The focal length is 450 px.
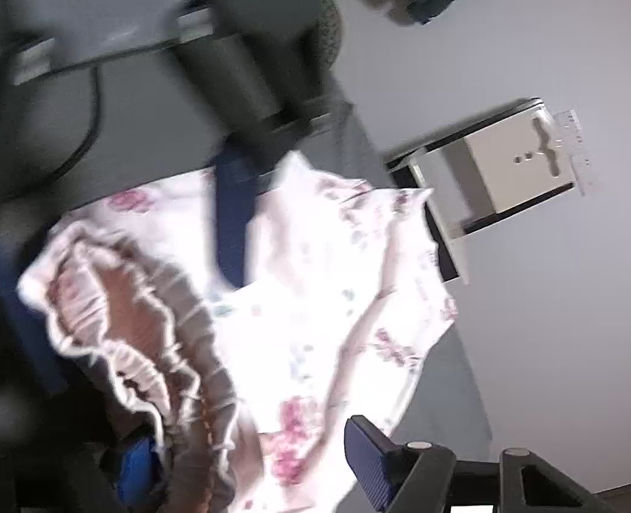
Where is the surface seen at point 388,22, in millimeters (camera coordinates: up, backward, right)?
(893, -1528, 296)

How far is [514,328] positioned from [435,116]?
94.8 centimetres

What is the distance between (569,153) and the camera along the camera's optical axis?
1.50 m

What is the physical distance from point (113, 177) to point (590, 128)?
1758 millimetres

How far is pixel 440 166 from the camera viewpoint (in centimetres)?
164.8

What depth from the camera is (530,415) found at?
193.5 cm

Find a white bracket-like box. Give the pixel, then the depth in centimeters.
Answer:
(510,167), 152.6 centimeters

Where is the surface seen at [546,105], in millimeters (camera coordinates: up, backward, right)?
(588, -1468, 876)

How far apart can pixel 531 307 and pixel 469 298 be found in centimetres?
28.6

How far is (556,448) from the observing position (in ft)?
6.41

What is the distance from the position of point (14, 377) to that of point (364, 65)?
1.72 meters

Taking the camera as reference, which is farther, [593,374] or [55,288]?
[593,374]

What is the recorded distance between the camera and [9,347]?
0.14 metres

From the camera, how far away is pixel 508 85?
1487 mm

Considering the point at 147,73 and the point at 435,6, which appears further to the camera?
the point at 435,6

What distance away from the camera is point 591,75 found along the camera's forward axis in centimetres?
136.2

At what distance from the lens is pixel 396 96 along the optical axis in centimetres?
163.8
